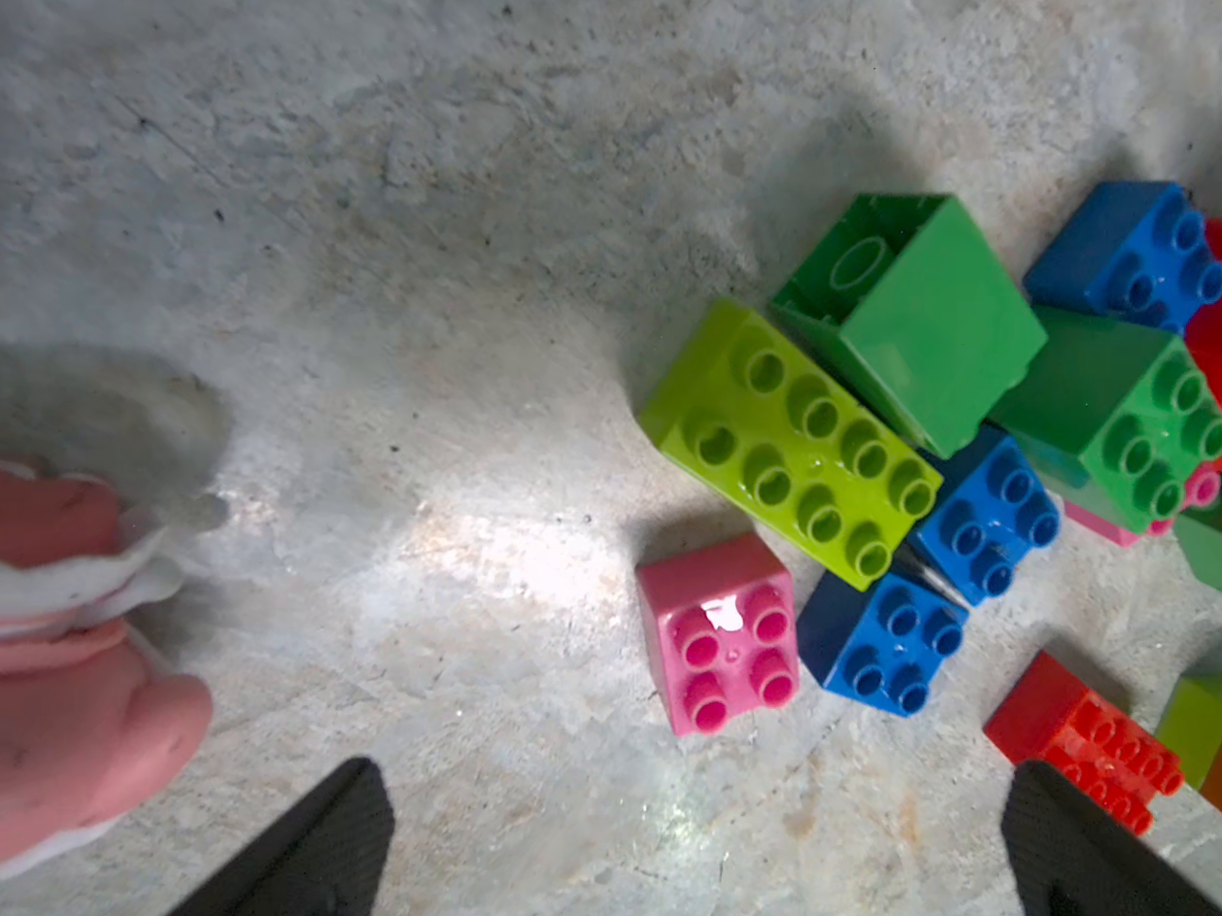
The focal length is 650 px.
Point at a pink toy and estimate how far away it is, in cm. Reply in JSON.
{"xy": [717, 593], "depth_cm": 13.8}
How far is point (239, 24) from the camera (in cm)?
10.2
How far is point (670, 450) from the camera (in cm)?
12.5
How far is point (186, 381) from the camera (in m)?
0.113
